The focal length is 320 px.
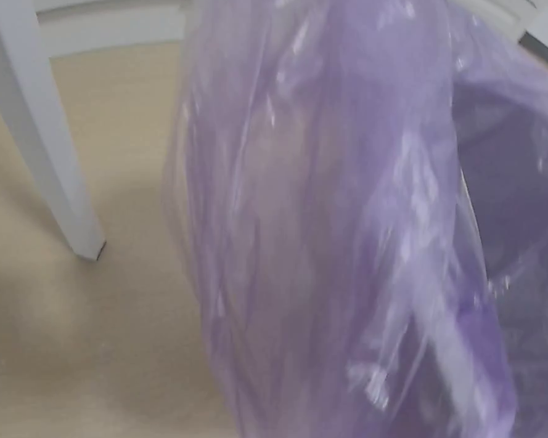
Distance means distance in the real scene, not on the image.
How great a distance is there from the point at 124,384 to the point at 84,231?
13.9 cm

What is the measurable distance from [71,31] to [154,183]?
0.994 feet

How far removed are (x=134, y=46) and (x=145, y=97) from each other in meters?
0.137

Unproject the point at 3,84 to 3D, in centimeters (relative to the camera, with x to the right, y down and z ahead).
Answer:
(-11.7, -7.4, 11.6)

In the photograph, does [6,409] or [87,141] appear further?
[87,141]

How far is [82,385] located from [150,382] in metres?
0.062

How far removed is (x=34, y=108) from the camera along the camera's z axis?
134 mm

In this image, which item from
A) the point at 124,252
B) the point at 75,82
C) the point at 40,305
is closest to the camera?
the point at 40,305

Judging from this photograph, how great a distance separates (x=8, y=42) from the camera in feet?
0.339

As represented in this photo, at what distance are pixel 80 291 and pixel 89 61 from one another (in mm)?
380

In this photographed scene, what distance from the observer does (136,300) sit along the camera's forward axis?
0.887ft

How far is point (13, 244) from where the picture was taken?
0.844 feet

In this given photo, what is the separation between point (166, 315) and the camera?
0.894 ft

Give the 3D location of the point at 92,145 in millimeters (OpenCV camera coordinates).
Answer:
(-209, -100, 352)

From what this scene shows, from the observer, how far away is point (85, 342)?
23.3 centimetres

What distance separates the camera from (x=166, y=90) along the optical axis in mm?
436

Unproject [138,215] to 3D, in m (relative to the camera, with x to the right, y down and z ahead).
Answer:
(-0.139, -0.009, 0.319)

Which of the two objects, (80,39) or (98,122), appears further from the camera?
(80,39)

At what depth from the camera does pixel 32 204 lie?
28.8 cm

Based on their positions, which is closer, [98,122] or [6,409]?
[6,409]

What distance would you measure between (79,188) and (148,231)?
116mm

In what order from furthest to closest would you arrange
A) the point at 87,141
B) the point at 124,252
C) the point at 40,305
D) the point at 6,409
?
the point at 87,141 > the point at 124,252 > the point at 40,305 > the point at 6,409

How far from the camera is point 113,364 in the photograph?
0.761ft
